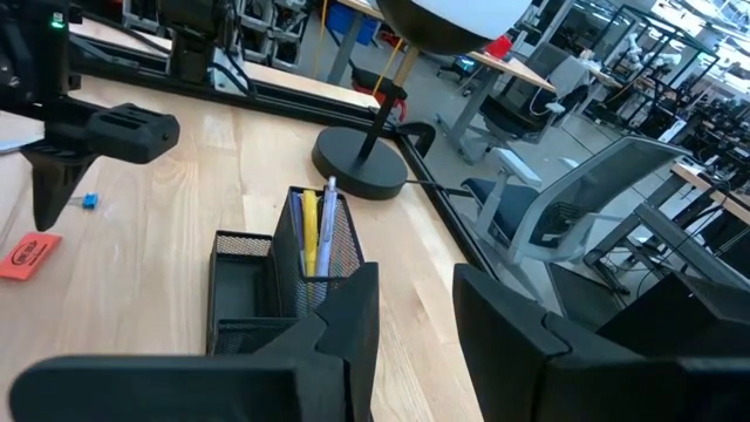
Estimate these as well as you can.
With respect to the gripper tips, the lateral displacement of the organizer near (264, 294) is 0.116 m to the left.
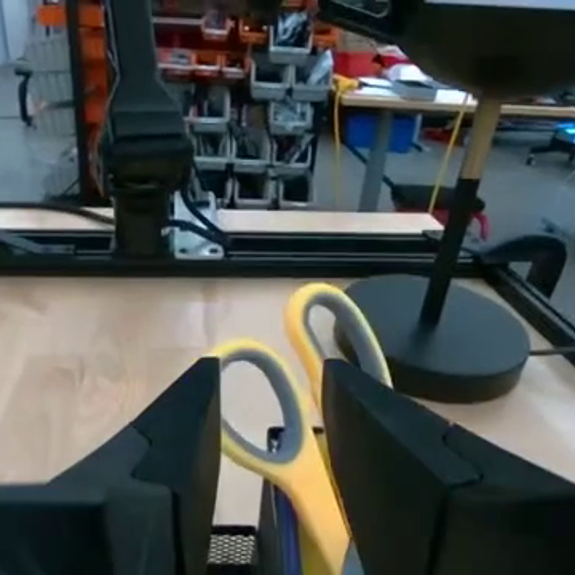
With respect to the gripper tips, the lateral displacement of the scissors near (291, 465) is 0.015 m to the right.
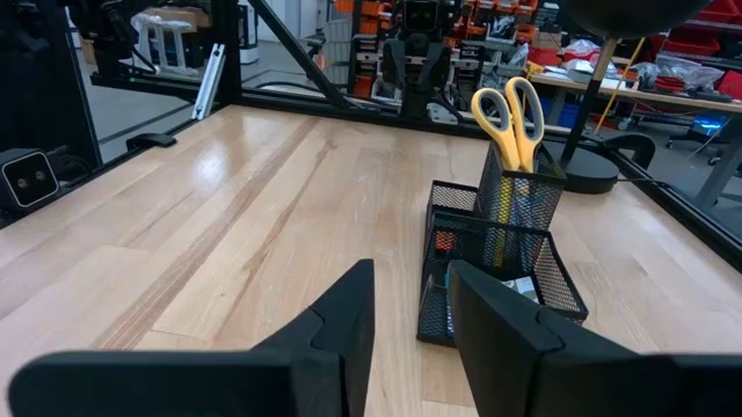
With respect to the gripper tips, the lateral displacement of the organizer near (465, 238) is 0.072 m to the right.
